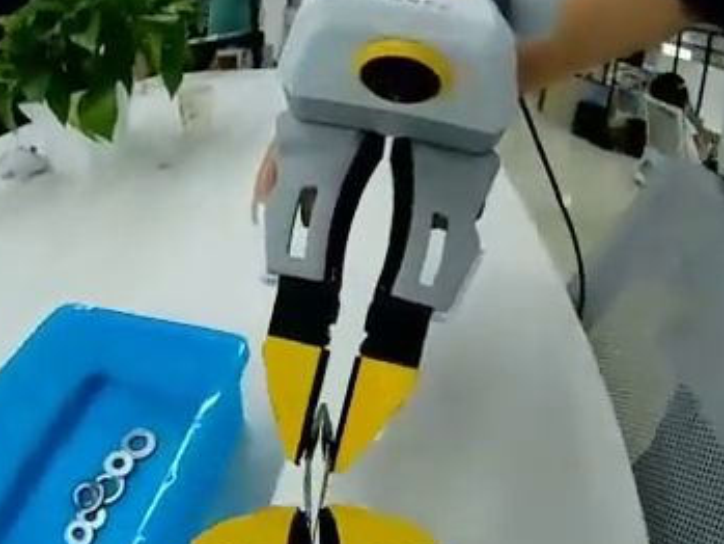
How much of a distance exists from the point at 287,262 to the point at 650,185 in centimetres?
32.8

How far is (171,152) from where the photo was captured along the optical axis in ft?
2.04

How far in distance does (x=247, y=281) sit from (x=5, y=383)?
0.669 ft

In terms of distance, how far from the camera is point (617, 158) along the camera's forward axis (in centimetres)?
433.1

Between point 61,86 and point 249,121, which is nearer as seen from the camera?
point 61,86

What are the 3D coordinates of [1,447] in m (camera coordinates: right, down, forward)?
(-0.180, 0.086, 0.151)

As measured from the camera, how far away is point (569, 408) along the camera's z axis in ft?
0.82

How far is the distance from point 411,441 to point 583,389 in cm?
13.4

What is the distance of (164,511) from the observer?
13.0cm

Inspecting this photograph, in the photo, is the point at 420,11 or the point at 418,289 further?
the point at 418,289

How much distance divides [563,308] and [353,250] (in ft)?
0.63

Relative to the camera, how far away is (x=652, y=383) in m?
0.28

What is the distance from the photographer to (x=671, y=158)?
11.60 inches

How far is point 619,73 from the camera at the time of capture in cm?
419.8

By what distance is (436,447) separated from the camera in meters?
0.22

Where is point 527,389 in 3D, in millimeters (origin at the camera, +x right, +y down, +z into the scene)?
(110, 74, 264)

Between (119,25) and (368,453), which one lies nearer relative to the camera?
(368,453)
